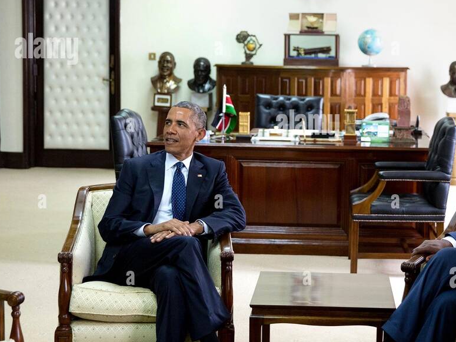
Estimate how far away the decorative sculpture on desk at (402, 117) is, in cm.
666.4
